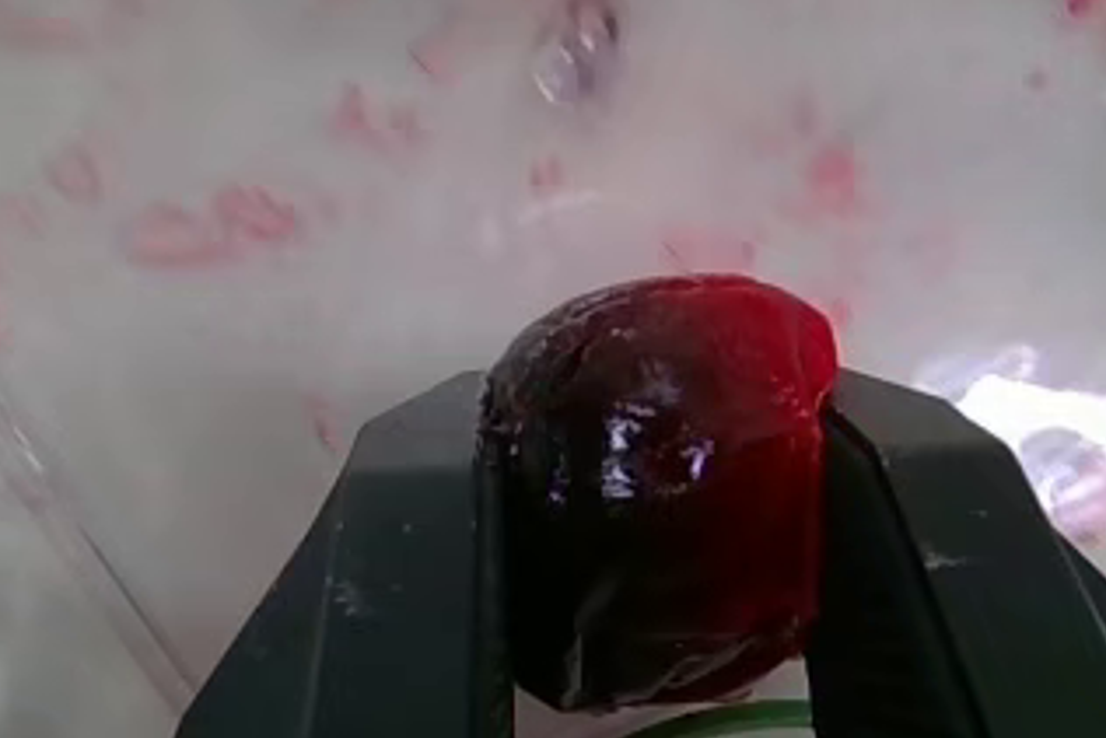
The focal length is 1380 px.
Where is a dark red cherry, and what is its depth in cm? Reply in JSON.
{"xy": [656, 484], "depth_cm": 8.1}
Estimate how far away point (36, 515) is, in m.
0.107
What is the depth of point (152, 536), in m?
0.108
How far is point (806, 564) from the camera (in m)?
0.085
